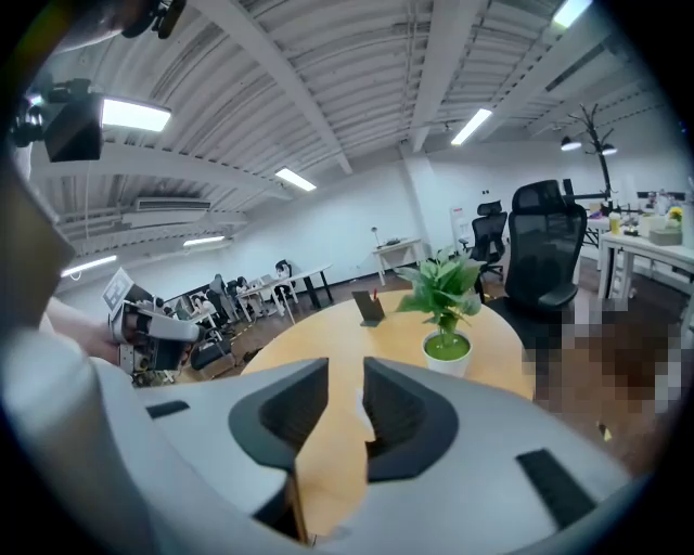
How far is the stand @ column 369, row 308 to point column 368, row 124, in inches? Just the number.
129.3
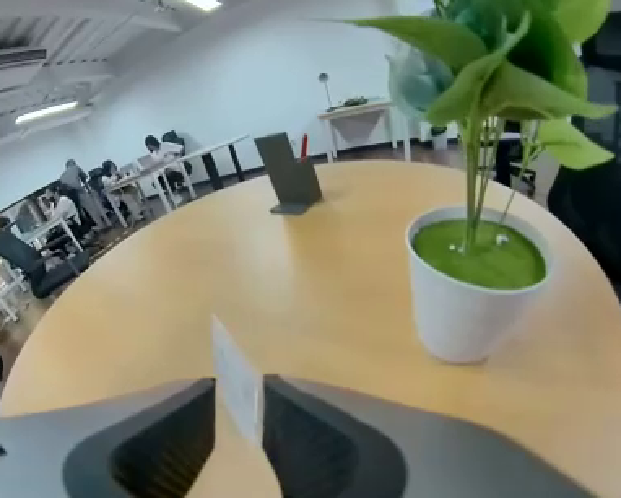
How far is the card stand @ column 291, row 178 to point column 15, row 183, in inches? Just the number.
224.5
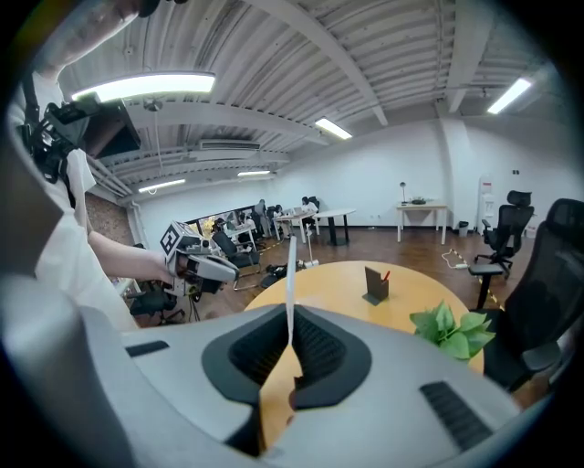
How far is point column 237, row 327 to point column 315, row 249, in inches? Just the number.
130.1
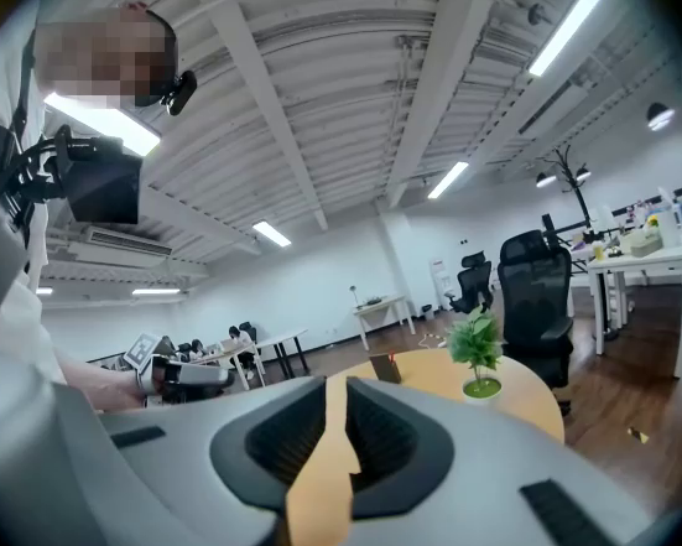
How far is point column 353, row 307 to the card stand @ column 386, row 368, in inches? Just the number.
142.0
